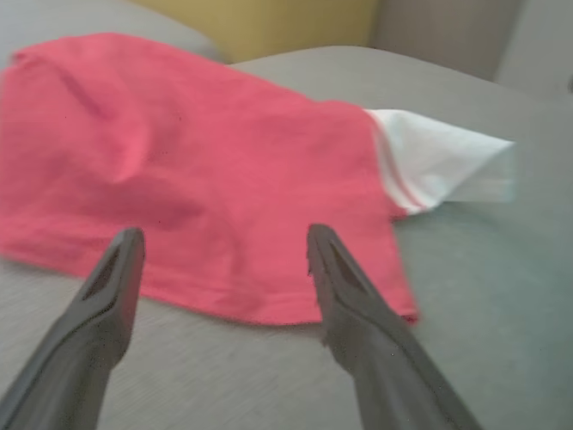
1. Tell me which of the spot at [411, 189] and the spot at [531, 168] sits nearer to the lens.
A. the spot at [411, 189] B. the spot at [531, 168]
A. the spot at [411, 189]
2. Tell me which of the spot at [130, 6] and the spot at [450, 313] sits nearer to the lens.
A. the spot at [450, 313] B. the spot at [130, 6]
A. the spot at [450, 313]
3. Tell me which of the spot at [112, 315] and the spot at [214, 296] sits nearer to the lens.
A. the spot at [112, 315] B. the spot at [214, 296]
A. the spot at [112, 315]
4. What distance separates the spot at [501, 349] from the camera?
A. 258 mm B. 411 mm
A. 258 mm
